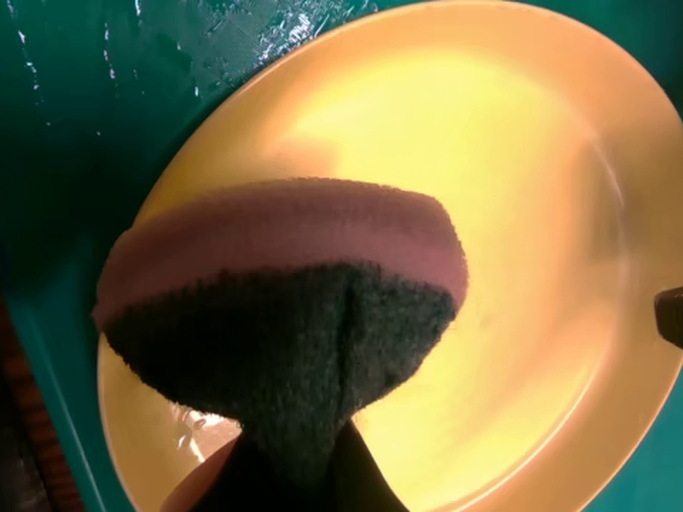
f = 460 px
- The point at column 46, row 90 — depth? [centimeters] Answer in JSON.
- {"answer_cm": 10.0}
- Say whether the point at column 51, row 216 is located less than 14 centimetres from the camera that shot this. Answer in JSON.
- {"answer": true}
- distance from the point at column 501, row 376 to the point at column 225, row 464? [centimeters] Answer in JSON.
- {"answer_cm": 13.3}
- How far is the point at column 501, row 376 beyond the point at column 225, row 464 as seen from the camera? [centimeters] Answer in JSON.
- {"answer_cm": 10.9}
- If I drew a straight line from the point at column 34, row 266 to the point at column 46, row 90, how long would it be? [centimeters] Answer in JSON.
- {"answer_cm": 4.3}
